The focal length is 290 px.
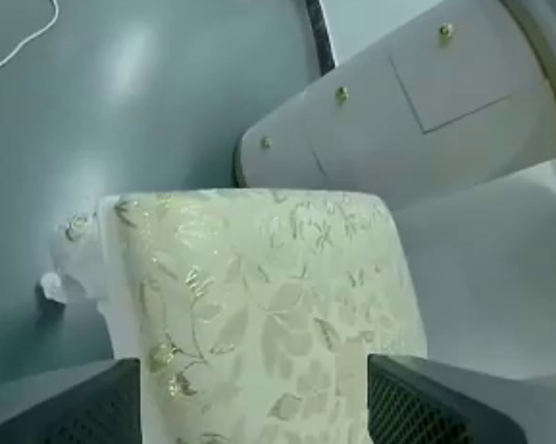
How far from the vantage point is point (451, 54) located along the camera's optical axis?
1.316 feet

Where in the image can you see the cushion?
(262, 343)

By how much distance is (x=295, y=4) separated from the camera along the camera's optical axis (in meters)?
1.569

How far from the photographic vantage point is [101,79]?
55.8 cm

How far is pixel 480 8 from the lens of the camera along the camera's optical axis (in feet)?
1.181

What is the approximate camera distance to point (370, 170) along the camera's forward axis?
21.93 inches

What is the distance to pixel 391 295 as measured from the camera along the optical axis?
0.959 feet

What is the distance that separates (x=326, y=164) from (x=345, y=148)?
5.5 centimetres

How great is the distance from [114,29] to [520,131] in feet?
3.043

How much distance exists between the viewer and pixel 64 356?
0.393 metres

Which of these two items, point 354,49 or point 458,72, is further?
point 354,49

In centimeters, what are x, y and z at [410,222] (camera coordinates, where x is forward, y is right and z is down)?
(93.7, 45.1, 0.1)

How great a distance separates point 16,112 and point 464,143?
0.821m

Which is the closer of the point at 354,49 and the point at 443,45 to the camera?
the point at 443,45

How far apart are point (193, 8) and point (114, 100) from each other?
1.833ft

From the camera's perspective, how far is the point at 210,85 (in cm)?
81.7

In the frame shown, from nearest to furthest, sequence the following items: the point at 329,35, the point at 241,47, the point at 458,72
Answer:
the point at 458,72, the point at 241,47, the point at 329,35

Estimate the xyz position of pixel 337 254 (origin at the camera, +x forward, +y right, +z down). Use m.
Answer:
(0.237, 0.049, 0.027)
